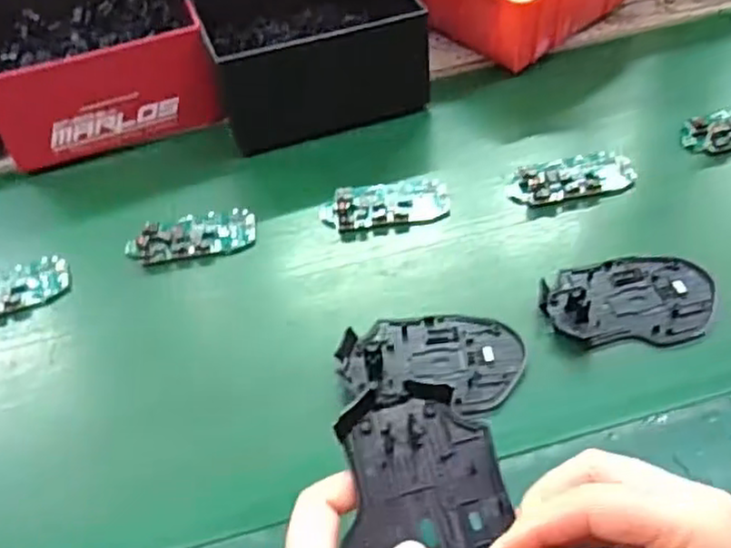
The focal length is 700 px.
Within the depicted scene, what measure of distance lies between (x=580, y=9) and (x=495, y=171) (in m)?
0.224

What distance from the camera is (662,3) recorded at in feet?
2.385

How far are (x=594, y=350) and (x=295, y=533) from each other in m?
0.243

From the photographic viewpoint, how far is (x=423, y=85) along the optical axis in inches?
24.47

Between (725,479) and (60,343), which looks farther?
(60,343)

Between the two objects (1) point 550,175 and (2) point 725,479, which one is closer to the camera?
(2) point 725,479

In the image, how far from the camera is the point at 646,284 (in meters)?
0.475

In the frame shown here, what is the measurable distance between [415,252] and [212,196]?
18.1 cm

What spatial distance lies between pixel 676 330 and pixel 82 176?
498 millimetres

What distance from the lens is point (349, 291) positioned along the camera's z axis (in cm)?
50.5

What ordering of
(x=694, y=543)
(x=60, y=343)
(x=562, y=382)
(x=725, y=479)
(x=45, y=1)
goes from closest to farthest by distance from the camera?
(x=694, y=543), (x=725, y=479), (x=562, y=382), (x=60, y=343), (x=45, y=1)

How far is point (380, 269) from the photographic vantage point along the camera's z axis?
20.23 inches

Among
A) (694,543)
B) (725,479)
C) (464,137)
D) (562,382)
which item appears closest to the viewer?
(694,543)

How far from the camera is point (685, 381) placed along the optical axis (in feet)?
1.378

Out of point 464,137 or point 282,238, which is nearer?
point 282,238

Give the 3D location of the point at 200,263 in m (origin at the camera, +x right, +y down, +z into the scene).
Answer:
(-0.126, -0.008, 0.536)

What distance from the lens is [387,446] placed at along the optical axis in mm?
317

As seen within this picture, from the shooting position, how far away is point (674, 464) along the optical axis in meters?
0.380

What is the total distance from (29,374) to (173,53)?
293mm

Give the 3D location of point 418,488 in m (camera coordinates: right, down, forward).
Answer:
(0.023, 0.094, 0.308)

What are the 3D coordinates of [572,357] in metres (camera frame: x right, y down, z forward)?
(0.132, 0.054, 0.449)

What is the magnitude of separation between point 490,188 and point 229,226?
20.9 centimetres

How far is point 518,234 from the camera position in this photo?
0.520 m
